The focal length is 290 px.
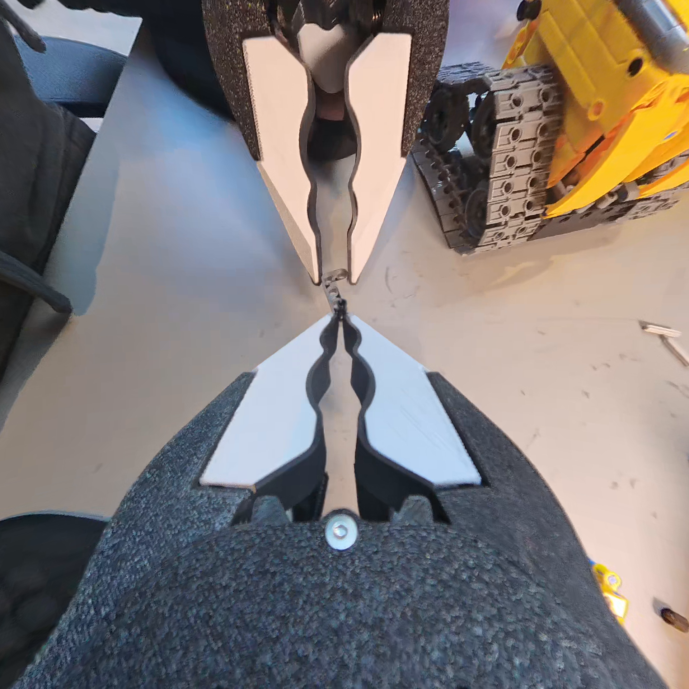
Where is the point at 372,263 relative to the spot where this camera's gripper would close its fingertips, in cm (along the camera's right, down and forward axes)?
(1.9, -4.1, 4.5)

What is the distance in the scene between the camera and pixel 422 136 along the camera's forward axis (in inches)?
8.74

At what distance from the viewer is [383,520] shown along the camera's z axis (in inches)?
6.22

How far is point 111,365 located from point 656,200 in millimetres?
355

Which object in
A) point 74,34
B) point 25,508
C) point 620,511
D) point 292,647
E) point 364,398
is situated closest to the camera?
point 292,647

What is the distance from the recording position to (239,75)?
0.12 metres

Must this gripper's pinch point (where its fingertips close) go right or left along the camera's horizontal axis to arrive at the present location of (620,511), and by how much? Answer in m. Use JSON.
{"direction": "right", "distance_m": 0.163}

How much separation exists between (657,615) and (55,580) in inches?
11.83

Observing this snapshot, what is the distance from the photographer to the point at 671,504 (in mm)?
174

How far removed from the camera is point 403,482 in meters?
0.07

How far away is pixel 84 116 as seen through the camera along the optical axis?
30.1 cm

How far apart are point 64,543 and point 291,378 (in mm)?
142

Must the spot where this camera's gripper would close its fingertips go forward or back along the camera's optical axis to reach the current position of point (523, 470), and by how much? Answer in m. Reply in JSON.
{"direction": "back", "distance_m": 0.086}

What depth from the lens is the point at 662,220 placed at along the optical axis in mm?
229

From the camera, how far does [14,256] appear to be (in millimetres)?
150

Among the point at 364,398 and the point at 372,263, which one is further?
the point at 372,263

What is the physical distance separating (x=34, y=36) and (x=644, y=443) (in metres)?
0.41

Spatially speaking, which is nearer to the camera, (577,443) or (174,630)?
(174,630)

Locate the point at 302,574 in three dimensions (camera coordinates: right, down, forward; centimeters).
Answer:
(-0.7, 3.7, 4.6)

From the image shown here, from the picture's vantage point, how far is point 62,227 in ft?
0.60

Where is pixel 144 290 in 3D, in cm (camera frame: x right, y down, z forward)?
(-12.4, -3.3, 17.9)

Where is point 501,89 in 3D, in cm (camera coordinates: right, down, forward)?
(7.6, -12.4, 14.1)

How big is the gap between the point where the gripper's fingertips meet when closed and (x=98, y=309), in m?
0.15

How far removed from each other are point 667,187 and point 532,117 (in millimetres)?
102

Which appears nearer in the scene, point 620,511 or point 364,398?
point 364,398

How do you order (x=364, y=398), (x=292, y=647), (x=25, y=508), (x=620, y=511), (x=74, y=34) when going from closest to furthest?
(x=292, y=647), (x=364, y=398), (x=25, y=508), (x=620, y=511), (x=74, y=34)

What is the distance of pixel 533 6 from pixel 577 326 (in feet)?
0.57
